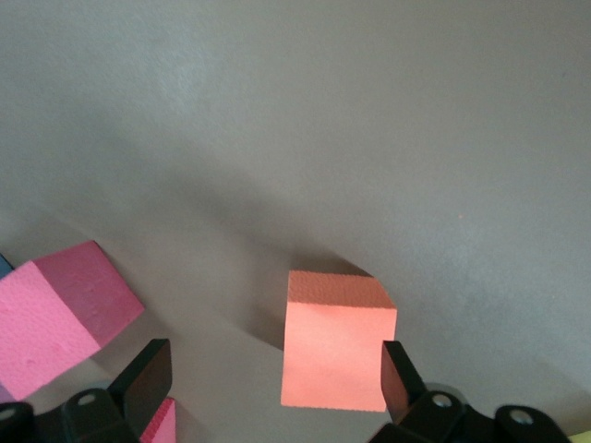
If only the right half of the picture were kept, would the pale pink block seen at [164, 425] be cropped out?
yes
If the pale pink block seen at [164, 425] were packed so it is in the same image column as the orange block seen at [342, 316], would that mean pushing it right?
yes
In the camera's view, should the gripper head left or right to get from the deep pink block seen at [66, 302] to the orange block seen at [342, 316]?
right
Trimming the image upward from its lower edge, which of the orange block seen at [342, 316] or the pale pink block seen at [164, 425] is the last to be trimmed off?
the orange block
